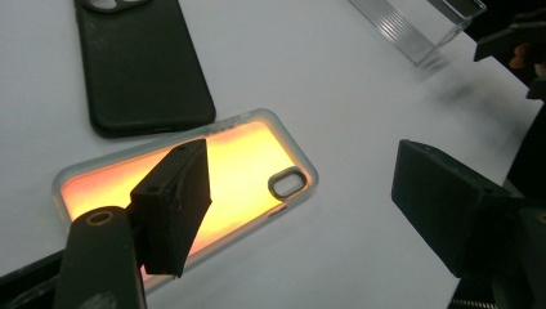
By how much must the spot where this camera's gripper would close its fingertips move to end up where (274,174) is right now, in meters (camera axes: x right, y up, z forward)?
(-0.008, -0.008, 0.086)

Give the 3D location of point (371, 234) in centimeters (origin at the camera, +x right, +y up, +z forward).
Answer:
(7.3, -6.0, 20.4)

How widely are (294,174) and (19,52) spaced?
19.6cm

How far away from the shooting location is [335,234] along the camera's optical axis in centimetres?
19.3

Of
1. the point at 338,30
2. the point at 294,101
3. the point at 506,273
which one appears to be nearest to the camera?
the point at 506,273

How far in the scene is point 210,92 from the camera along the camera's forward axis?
8.47 inches

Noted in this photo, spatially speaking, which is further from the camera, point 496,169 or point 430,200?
point 496,169

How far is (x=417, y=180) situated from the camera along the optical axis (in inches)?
3.51

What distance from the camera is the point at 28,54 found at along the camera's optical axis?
0.177 metres

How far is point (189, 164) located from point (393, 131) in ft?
0.790

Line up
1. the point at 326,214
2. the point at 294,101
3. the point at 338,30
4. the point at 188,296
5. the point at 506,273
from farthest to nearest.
the point at 338,30
the point at 294,101
the point at 326,214
the point at 188,296
the point at 506,273

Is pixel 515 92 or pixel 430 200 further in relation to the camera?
pixel 515 92

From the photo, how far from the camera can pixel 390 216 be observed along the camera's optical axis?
219 millimetres

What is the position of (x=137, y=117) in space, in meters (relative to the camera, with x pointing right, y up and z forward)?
(-0.083, 0.022, 0.172)

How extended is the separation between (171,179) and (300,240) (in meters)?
0.127

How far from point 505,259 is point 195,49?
221mm

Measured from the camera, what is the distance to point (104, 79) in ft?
0.582

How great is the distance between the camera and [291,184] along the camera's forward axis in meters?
0.200

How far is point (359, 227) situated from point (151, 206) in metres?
0.170

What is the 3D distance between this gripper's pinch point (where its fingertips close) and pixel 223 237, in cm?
7.7

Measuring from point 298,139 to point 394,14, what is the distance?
31.7 cm

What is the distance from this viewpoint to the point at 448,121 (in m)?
0.323

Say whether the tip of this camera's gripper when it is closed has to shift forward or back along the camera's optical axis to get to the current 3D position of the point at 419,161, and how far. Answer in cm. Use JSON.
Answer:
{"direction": "back", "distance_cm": 2.4}

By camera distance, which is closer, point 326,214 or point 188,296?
point 188,296

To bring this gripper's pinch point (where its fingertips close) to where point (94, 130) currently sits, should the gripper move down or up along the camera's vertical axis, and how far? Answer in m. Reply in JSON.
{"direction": "up", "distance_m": 0.021}

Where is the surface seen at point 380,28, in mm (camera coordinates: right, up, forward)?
(147, 169, 374)

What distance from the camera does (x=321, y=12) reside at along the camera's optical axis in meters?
0.341
